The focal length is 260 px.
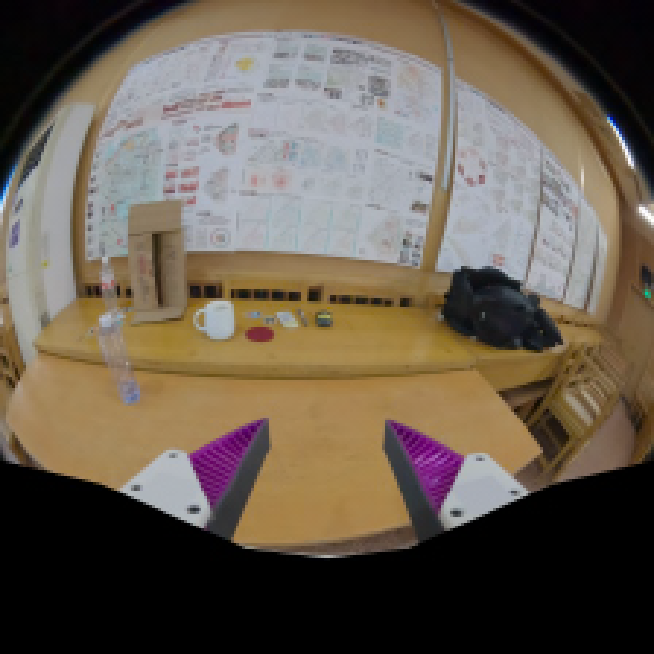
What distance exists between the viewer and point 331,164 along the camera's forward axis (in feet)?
2.829

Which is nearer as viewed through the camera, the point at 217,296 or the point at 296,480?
the point at 296,480

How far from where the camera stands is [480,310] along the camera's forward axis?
0.883 metres

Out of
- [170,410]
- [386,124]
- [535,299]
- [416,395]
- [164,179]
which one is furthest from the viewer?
[535,299]

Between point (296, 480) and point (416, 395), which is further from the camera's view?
point (416, 395)

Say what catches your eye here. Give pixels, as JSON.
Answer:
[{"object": "clear plastic bottle", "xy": [121, 357]}]

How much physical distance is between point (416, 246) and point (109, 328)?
1.176 meters

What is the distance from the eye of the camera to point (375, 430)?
0.559m

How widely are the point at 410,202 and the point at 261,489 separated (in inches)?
44.72

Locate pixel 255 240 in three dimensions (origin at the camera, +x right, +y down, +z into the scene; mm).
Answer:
(-286, -340, 953)

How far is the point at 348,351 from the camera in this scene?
30.30 inches

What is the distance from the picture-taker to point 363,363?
726 mm

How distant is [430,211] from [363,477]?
108.3cm

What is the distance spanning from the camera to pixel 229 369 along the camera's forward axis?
643 mm

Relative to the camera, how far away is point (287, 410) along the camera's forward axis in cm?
58.7

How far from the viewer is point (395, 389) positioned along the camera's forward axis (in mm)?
704

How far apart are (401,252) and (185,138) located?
42.50 inches

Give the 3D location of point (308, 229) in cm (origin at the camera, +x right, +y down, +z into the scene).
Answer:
(-7.7, -38.9, 97.4)
